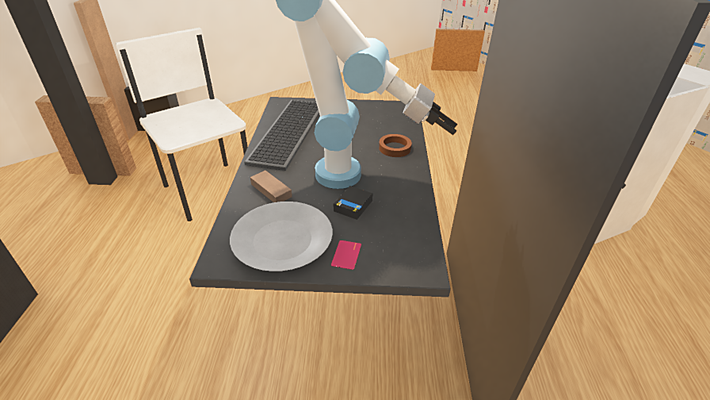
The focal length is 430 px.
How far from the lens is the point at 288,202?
112.7cm

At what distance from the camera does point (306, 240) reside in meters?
1.044

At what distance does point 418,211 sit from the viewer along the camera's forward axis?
1.143m

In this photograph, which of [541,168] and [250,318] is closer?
[541,168]

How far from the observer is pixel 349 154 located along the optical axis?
119.6cm

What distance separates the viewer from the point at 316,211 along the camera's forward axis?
3.618 ft

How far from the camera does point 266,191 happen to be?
1168mm

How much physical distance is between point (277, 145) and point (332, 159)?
26.0cm

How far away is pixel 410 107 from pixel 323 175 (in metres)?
0.313

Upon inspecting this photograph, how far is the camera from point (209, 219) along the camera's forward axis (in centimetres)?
235.7

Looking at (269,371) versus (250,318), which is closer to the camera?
(269,371)

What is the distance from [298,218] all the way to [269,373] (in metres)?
0.854

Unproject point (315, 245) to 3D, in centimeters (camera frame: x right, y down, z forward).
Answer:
(-9.3, 10.8, 102.4)

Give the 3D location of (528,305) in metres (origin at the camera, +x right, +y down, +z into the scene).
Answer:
(0.438, 0.265, 1.091)

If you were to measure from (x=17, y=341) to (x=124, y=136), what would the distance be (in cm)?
126.2

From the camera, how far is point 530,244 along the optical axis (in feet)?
3.575

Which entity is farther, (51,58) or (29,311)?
(51,58)
